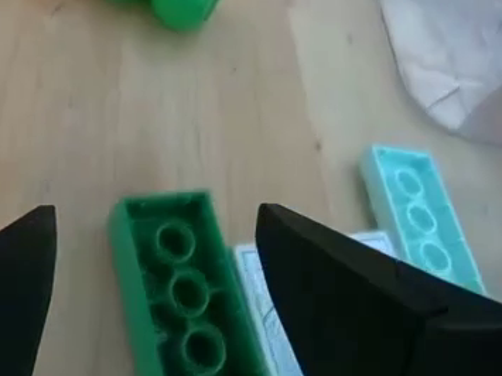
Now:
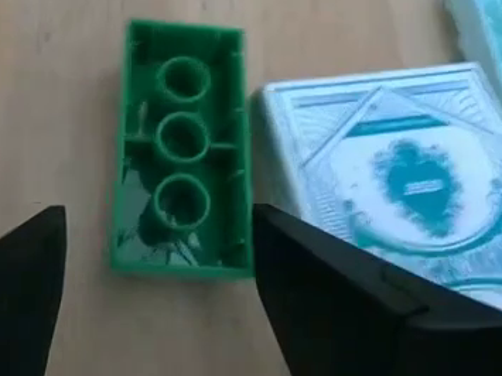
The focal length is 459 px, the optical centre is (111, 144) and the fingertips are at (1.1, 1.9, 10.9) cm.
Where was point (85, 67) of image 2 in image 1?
[82, 215]
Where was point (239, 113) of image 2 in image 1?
[222, 262]
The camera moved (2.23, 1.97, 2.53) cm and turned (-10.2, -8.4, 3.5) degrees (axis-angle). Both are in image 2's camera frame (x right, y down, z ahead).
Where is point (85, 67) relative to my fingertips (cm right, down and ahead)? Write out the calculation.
In image 1: (82, 215)
Lens distortion: small
Without the rotation = (82, 215) rotated by (10.2, 8.4, -3.5) degrees = (151, 132)
Shift in x = 151 - 85 = 66 px
Pixels from centre = 151 - 111 = 40 px
Depth = (focal length * move right - pixels from centre * move ahead) / shift = (459 * 2.23 - 40 * 2.53) / 66 = (1023.57 - 101.2) / 66 = 922.37 / 66 = 14.0 cm
Right of the camera = (x - centre x) * depth / focal length = (85 - 111) * 14.0 / 459 = -0.8 cm
Down from the camera = (y - centre y) * depth / focal length = (67 - 144) * 14.0 / 459 = -2.3 cm
Offset = (right, down, depth) - fingertips = (-0.8, -2.3, 14.0) - (1.1, 1.9, 10.9) = (-1.9, -4.2, 3.1) cm
Between the fingers? no
